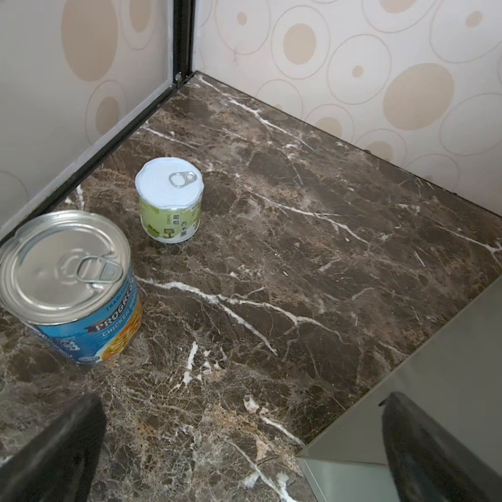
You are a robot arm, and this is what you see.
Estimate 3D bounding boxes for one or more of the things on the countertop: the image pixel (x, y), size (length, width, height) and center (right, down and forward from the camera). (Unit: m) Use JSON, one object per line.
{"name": "small green can", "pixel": [170, 190], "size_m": [0.078, 0.071, 0.061], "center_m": [-0.098, -0.051, 0.338]}

